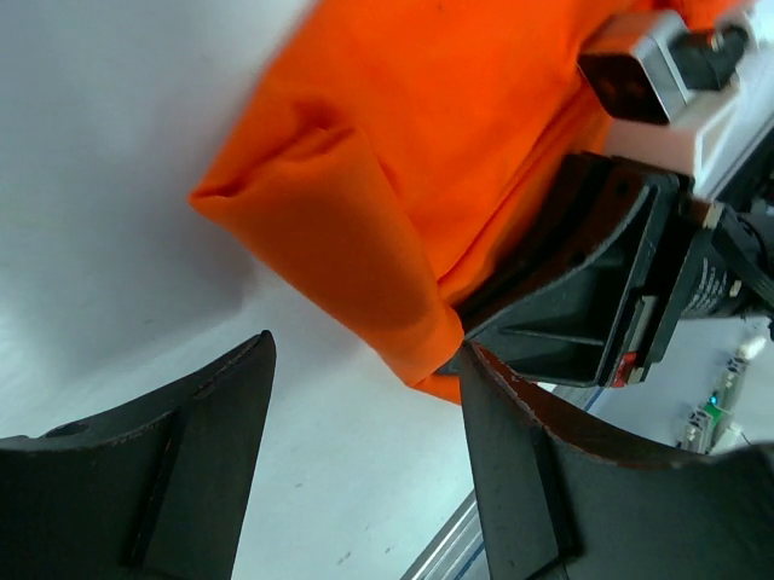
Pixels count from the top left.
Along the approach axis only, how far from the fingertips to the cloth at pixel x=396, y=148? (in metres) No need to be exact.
Something like 0.07 metres.
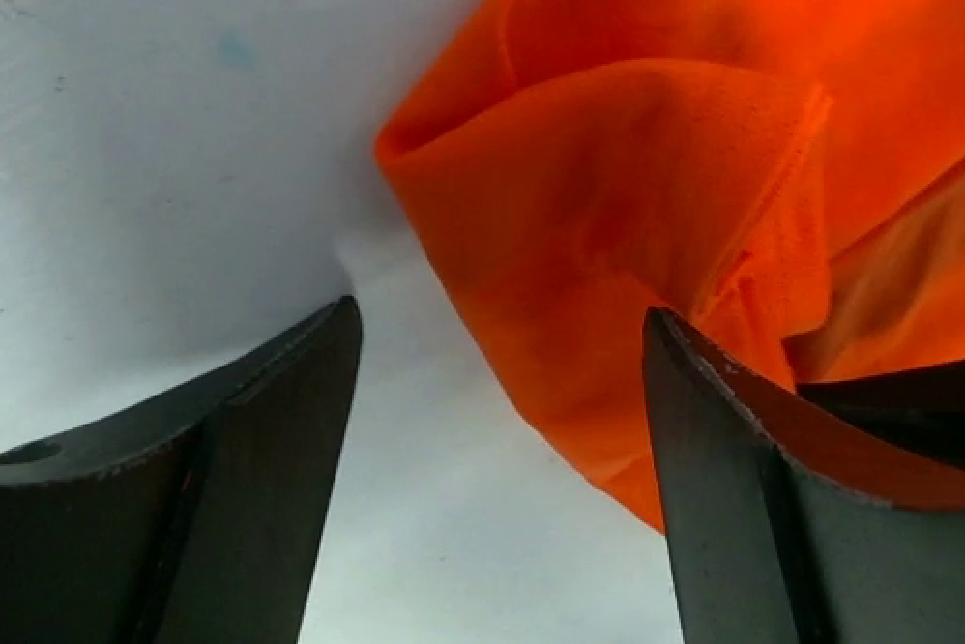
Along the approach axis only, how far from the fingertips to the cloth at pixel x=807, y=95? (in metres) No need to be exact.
Something like 0.02 metres.
